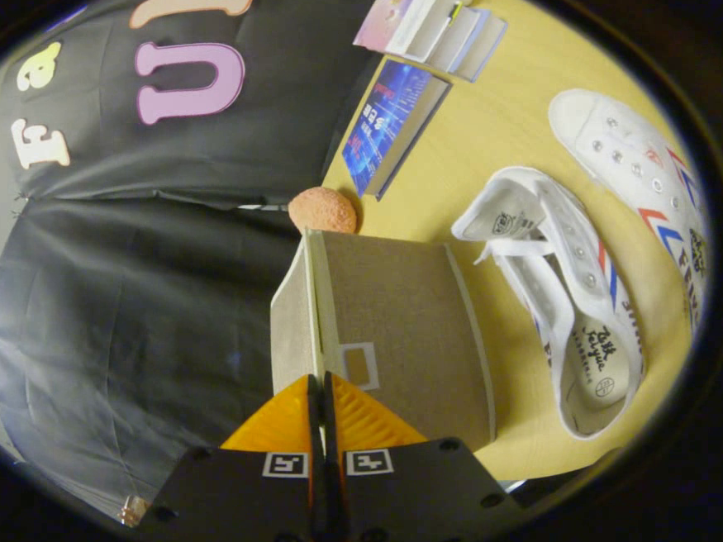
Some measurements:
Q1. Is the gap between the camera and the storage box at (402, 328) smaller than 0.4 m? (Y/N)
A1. Y

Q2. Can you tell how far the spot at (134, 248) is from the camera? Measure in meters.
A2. Roughly 0.604 m from the viewpoint.

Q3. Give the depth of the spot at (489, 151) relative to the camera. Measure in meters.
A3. Estimated at 0.240 m.

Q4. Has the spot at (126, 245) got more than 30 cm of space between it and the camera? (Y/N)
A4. Y

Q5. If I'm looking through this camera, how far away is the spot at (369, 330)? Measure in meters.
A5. That's 0.187 m.

